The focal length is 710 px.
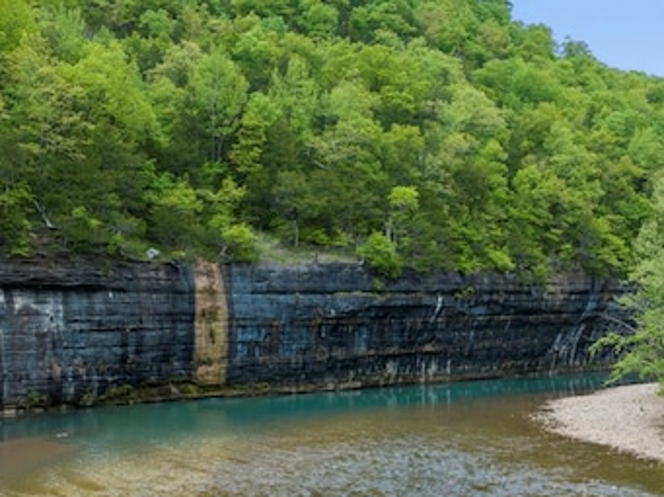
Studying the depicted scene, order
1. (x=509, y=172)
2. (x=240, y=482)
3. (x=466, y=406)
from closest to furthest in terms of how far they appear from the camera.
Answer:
(x=240, y=482), (x=466, y=406), (x=509, y=172)

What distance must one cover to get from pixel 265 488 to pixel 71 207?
23836 millimetres

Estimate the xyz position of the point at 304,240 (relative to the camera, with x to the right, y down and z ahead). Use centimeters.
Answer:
(-195, -46, 5039)

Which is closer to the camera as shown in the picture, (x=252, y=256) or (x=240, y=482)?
(x=240, y=482)

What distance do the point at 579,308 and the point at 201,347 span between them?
1387 inches

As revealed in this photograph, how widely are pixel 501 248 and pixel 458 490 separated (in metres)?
39.1

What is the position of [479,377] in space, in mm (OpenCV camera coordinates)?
(11719, 10270, 56532)

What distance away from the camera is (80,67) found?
149 ft

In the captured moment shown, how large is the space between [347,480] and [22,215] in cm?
2409

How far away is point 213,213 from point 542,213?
31.3m

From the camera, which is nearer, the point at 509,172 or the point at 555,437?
the point at 555,437

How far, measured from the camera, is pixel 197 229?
43.5 metres

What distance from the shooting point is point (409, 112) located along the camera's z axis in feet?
227

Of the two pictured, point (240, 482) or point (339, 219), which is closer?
point (240, 482)

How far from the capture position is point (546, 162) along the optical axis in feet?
241

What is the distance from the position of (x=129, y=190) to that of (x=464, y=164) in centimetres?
3046

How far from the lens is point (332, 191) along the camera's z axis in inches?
1983

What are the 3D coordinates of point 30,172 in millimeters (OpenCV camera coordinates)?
(-16068, -3989, 37928)

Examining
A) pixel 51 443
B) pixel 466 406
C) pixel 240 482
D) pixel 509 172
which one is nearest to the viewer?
pixel 240 482

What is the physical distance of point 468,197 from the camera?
61.1 m

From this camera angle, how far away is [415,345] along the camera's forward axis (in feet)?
173

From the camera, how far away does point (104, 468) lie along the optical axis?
22964 mm

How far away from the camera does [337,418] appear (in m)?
35.7
